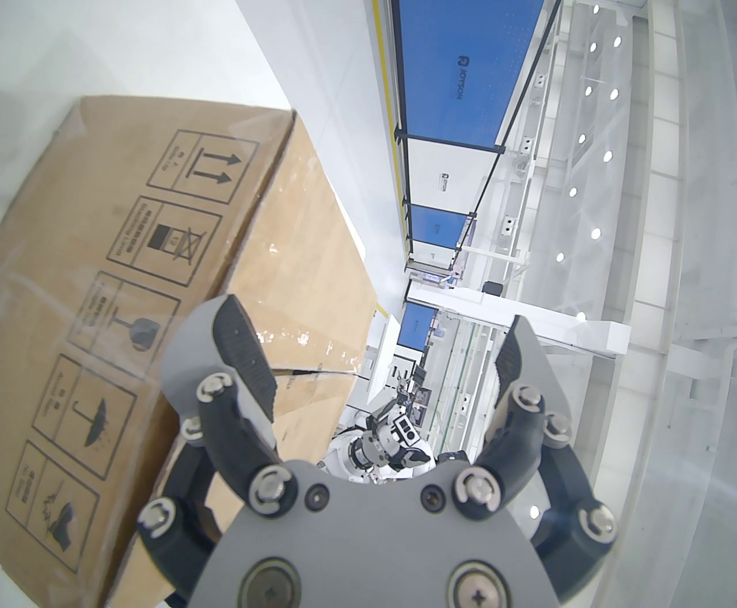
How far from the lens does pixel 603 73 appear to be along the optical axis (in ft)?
16.030

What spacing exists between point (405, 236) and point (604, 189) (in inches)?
143.55

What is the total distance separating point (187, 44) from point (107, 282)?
22.8 centimetres

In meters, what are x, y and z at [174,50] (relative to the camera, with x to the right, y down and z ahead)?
(-0.159, -0.200, 0.198)

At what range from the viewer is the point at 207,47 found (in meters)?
0.221

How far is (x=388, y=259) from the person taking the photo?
4.620 meters

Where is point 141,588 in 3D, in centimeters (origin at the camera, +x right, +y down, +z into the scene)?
(-9.2, 11.2, 9.4)

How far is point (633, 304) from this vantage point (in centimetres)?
392.0

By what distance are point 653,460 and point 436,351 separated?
4.353 metres

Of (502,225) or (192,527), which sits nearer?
(192,527)

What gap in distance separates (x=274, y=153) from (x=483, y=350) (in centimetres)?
710.7

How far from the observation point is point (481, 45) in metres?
1.833

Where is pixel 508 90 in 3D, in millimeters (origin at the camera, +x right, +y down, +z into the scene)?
(1060, -1720, 2113)

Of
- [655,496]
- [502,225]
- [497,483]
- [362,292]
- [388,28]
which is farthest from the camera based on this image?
[502,225]

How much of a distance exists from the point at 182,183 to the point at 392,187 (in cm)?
371.2

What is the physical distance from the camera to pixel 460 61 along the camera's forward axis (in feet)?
6.566

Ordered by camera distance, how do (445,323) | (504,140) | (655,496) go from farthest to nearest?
(445,323), (655,496), (504,140)

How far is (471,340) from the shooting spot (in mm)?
6727

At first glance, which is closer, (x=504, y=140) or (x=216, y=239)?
(x=216, y=239)

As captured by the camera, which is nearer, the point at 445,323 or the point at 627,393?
the point at 627,393

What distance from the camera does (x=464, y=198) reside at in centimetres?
370.4

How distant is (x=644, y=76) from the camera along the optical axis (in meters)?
4.129

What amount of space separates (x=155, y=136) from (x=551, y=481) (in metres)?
0.213
